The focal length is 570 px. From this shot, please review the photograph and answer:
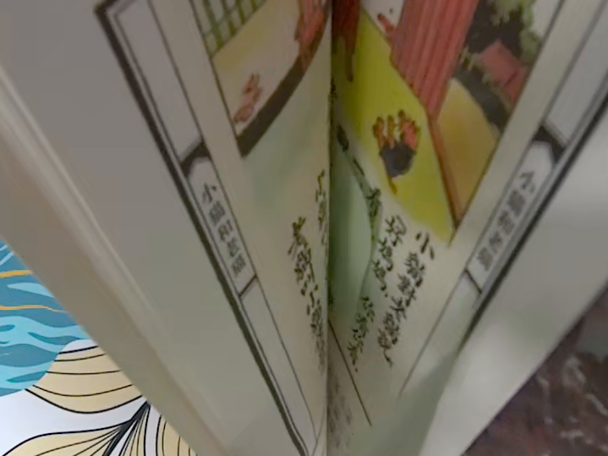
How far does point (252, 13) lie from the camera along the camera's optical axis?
102mm

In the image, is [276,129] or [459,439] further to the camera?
[459,439]

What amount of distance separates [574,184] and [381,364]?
0.293ft

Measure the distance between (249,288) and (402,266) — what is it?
42 mm

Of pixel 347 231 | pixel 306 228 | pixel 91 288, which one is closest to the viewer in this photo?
pixel 91 288

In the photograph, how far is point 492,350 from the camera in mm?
128

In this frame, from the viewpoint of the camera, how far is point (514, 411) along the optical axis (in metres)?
0.127

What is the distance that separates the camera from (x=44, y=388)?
0.566 meters

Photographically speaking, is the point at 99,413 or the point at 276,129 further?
the point at 99,413

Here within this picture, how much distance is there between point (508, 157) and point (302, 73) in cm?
4.3

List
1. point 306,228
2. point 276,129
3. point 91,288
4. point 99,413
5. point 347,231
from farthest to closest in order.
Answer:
point 99,413 → point 347,231 → point 306,228 → point 276,129 → point 91,288

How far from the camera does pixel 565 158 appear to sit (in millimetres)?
100

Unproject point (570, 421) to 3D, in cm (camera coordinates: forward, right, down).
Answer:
(11.2, 4.9, 3.5)

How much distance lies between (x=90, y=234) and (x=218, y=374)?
0.054 metres

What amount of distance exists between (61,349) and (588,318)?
57.2 centimetres

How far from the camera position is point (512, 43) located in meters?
0.103

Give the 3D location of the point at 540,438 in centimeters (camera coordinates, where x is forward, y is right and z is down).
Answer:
(12.1, 4.8, 4.1)

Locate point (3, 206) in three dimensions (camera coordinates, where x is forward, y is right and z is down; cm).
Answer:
(8.2, -4.6, -0.3)

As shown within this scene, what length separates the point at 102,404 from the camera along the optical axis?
0.585 metres

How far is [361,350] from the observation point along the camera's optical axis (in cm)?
18.3

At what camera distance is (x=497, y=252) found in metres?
0.119

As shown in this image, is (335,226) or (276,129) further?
(335,226)

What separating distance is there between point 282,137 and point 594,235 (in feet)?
0.198
